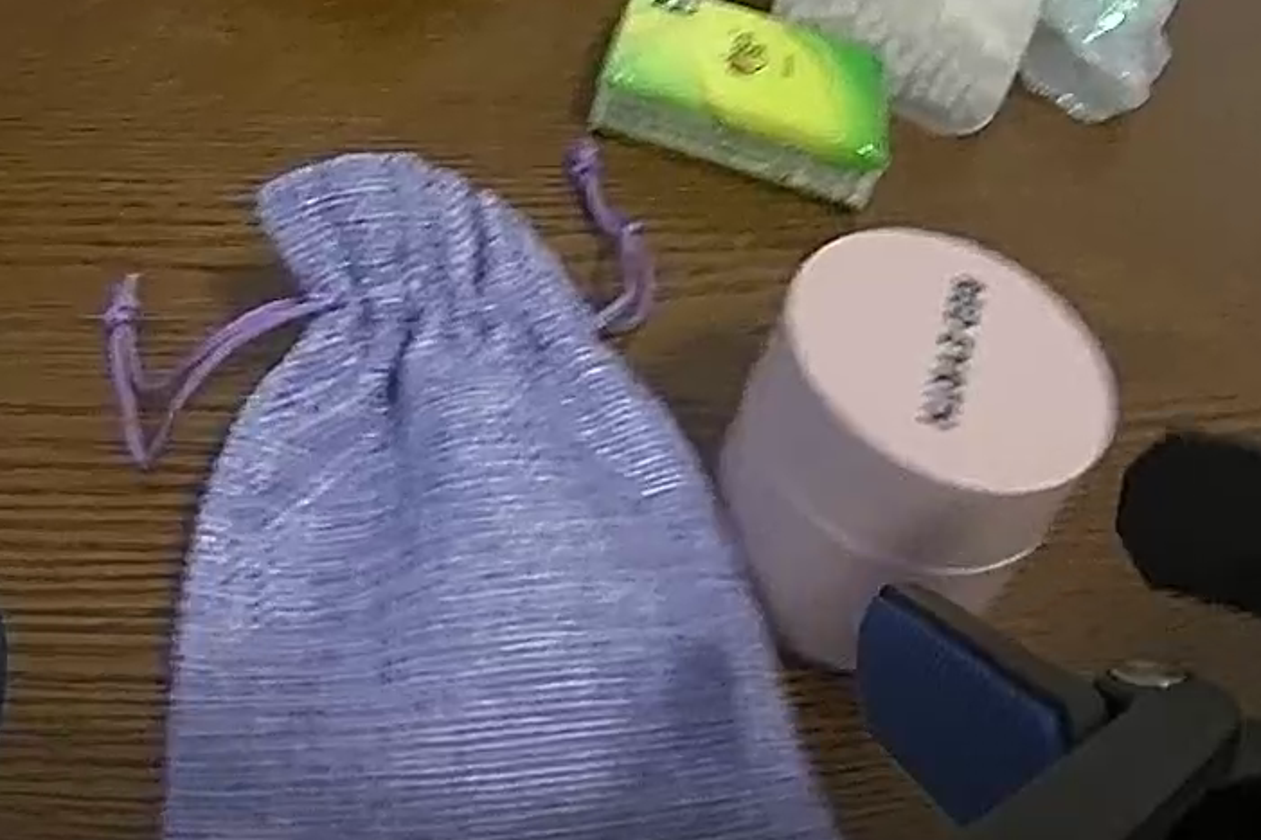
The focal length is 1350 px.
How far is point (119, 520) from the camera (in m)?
0.212
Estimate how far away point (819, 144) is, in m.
0.289
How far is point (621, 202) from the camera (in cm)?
29.0
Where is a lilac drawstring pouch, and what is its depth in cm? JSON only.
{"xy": [470, 702], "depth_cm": 17.3}
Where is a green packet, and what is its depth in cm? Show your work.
Pixel: (700, 76)
Edge pixels: (607, 48), (889, 136)
Size in the image = √((889 - 607)² + (136 - 48)²) = 295 px
True size ≈ 6.8 cm
Distance from the camera = focal length × true size / size in the image = 1350 × 6.8 / 295 = 31.1 cm
